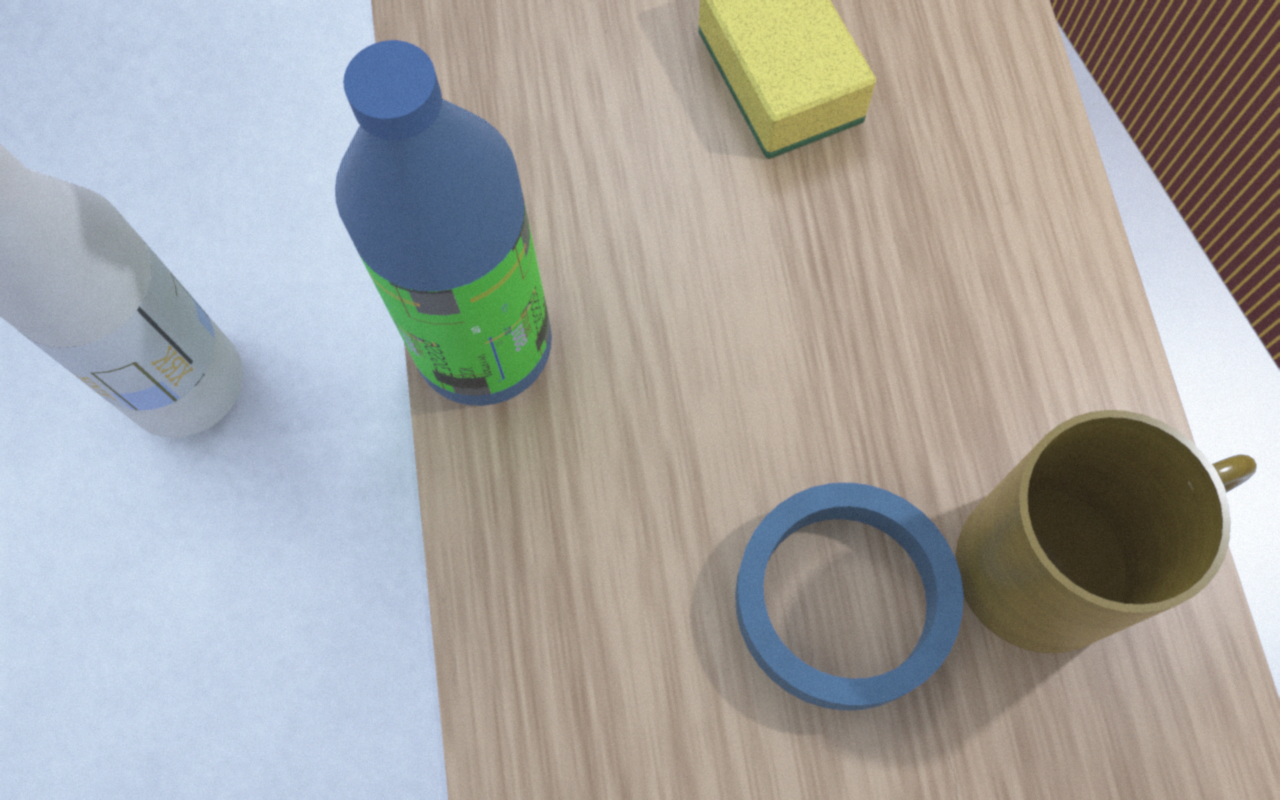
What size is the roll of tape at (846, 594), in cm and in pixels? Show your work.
Physical size ~ 9.7 cm
Edges: (784, 500), (910, 690)
Size in pixels = sqrt((910 - 784)**2 + (690 - 500)**2) = 228 px
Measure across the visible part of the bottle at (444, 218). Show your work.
Physical size ~ 6.6 cm
Edges: (362, 260), (519, 182)
Size in pixels = sqrt((519 - 362)**2 + (260 - 182)**2) = 175 px
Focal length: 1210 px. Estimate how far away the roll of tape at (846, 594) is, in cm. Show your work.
Distance = focal length * physical size / size in pixels = 1210 * 9.7 / 228 = 51.5 cm
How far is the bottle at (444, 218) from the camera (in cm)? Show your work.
Distance = focal length * physical size / size in pixels = 1210 * 6.6 / 175 = 45.6 cm
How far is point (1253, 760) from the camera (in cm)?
52.5
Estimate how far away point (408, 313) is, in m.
0.49
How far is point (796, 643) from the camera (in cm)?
54.5
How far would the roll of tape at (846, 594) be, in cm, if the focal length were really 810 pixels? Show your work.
Distance = focal length * physical size / size in pixels = 810 * 9.7 / 228 = 34.5 cm
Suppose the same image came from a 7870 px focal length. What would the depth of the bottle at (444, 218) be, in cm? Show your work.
Distance = focal length * physical size / size in pixels = 7870 * 6.6 / 175 = 296.8 cm
